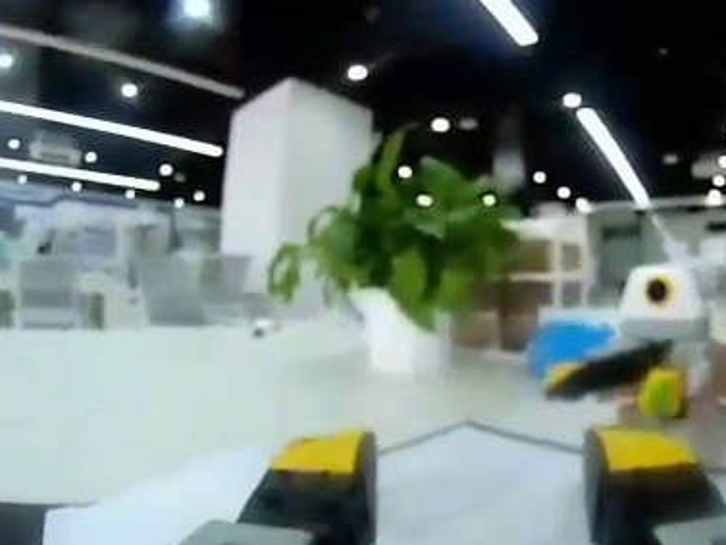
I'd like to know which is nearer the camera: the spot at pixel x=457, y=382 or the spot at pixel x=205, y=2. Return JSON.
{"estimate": "spot at pixel x=457, y=382"}
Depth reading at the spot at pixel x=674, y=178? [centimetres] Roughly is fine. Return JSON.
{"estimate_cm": 397}
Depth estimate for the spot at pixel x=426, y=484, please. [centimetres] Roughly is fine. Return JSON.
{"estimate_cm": 26}
